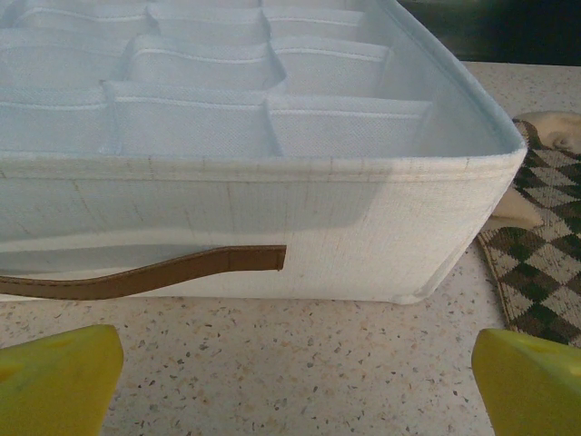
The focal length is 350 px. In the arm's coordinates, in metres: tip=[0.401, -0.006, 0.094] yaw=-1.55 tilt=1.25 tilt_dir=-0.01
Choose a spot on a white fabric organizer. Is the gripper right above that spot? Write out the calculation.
White fabric organizer: at (273, 209)
Going straight down, the gripper lands at: (279, 430)
Gap right in the image: about -0.008 m
Gap up in the image: about 0.048 m
Image right, in the arm's axes = (cos(yaw), sin(yaw)) = (cos(-1.55), sin(-1.55)) = (0.021, -1.000)
Image up, in the arm's axes = (-sin(yaw), cos(yaw)) = (1.000, 0.021)
Move = gap right * image right + gap up * image up = -0.008 * (0.021, -1.000) + 0.048 * (1.000, 0.021) = (0.048, 0.009) m
Target = tip + move = (0.401, -0.006) + (0.048, 0.009) = (0.449, 0.003) m
Length of the move = sqrt(0.048^2 + 0.009^2) = 0.049 m
Lined up (within 0.02 m)? 0.049 >= 0.02, so no
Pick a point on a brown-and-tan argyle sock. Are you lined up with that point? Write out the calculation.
Brown-and-tan argyle sock: at (536, 254)
Going straight down, the gripper lands at: (279, 430)
Gap right in the image: about 0.153 m
Gap up in the image: about 0.095 m
Image right, in the arm's axes = (cos(yaw), sin(yaw)) = (cos(-1.55), sin(-1.55)) = (0.021, -1.000)
Image up, in the arm's axes = (-sin(yaw), cos(yaw)) = (1.000, 0.021)
Move = gap right * image right + gap up * image up = 0.153 * (0.021, -1.000) + 0.095 * (1.000, 0.021) = (0.098, -0.151) m
Target = tip + move = (0.401, -0.006) + (0.098, -0.151) = (0.499, -0.157) m
Length of the move = sqrt(0.098^2 + (-0.151)^2) = 0.180 m
Lined up (within 0.02 m)? 0.180 >= 0.02, so no
